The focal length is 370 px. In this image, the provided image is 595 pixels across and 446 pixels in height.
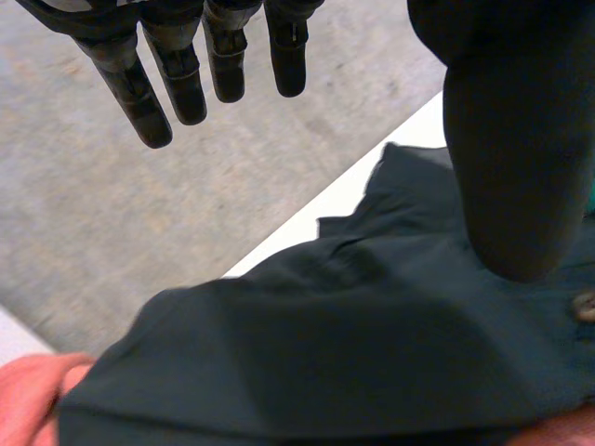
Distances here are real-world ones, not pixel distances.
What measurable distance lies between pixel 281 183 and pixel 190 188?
0.17m

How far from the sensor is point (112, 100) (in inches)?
22.66

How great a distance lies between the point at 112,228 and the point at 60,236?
0.248ft

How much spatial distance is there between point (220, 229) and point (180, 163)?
13.5 centimetres

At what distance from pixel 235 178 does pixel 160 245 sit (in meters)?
0.17

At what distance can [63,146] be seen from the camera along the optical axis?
562mm

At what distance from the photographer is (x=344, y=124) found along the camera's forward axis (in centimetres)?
71.4

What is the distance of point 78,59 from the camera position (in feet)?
1.81

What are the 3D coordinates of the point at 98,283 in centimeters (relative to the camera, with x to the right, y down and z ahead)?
(-33.4, 9.6, 60.5)

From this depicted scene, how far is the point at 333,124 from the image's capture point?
706 mm

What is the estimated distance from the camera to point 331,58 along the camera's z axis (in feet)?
2.25

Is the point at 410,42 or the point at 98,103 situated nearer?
the point at 98,103

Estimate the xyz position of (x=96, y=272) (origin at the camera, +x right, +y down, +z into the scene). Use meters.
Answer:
(-0.335, 0.077, 0.602)

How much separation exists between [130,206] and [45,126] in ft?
0.55

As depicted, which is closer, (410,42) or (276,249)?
(276,249)

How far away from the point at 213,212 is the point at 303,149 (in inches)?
8.11

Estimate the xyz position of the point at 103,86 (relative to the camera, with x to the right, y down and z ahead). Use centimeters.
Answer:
(-30.6, -21.9, 56.9)

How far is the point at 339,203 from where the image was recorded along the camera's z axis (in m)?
0.59

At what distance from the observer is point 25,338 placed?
1.812 ft

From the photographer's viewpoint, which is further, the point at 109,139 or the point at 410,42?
the point at 410,42

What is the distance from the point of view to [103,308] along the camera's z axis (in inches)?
24.12
